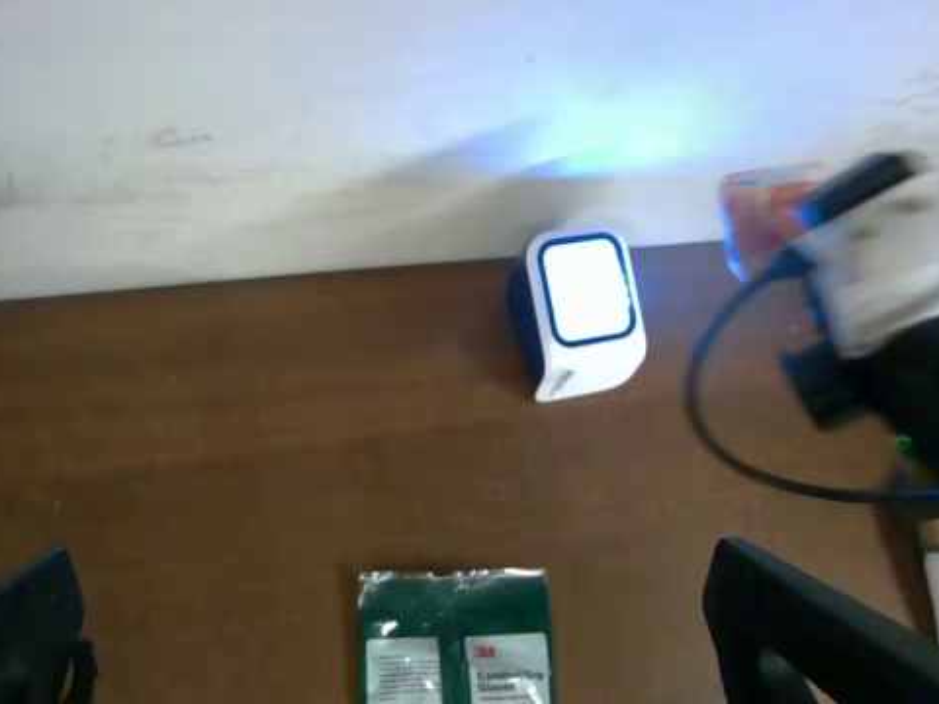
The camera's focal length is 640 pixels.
(1) I want to point straight at the green packet. In my camera view, up or down?
[A] up [B] down
Solution: [B] down
(2) In the left-right direction, how far is the green packet from the fingers?
[A] 4.0 centimeters to the right [B] 4.0 centimeters to the left
Solution: [A] 4.0 centimeters to the right
(3) Tell me how far into the scene the green packet sits, measured from the camera.
[A] 26.2 centimeters [B] 136.9 centimeters [C] 45.5 centimeters [D] 78.9 centimeters
Solution: [C] 45.5 centimeters
